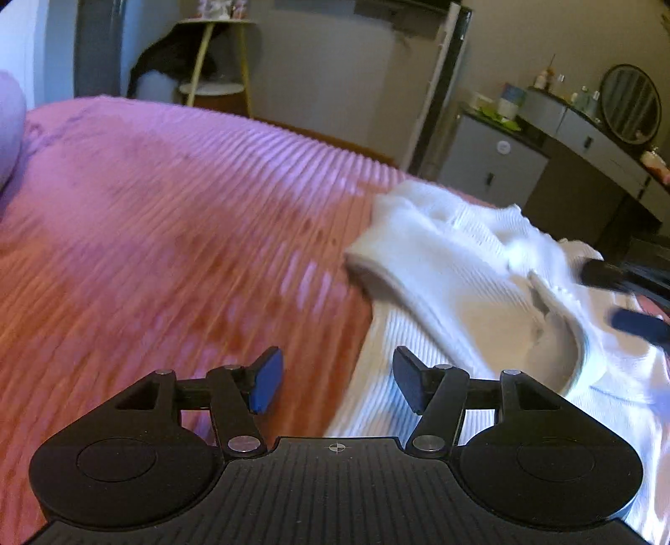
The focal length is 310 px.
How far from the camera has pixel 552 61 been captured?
3.042 ft

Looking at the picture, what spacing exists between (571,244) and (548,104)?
958 mm

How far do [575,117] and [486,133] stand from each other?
400 mm

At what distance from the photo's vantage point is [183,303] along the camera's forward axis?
0.179m

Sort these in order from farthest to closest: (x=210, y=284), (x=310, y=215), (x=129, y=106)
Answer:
1. (x=129, y=106)
2. (x=310, y=215)
3. (x=210, y=284)

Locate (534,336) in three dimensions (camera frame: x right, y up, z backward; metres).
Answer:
(0.139, -0.041, -0.184)

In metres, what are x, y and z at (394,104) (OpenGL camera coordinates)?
(0.317, 0.908, -1.461)

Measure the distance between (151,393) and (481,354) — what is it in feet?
0.563

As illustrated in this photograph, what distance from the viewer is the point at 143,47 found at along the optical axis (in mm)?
1535

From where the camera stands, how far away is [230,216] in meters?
0.251

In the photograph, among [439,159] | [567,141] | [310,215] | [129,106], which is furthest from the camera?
[439,159]

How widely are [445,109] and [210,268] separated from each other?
4.540 ft

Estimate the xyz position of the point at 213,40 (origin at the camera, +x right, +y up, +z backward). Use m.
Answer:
(-0.729, 1.432, -1.391)

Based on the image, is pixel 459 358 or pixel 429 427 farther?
pixel 459 358

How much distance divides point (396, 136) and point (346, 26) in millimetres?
680

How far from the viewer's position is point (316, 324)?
0.192 m

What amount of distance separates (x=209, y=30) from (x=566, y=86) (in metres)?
1.765

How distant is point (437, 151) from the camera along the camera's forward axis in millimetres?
1240

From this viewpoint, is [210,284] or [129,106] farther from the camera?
[129,106]

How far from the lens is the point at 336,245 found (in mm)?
252

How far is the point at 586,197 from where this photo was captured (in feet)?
4.164

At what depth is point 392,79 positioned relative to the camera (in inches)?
54.29

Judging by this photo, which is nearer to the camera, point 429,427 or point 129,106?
point 429,427
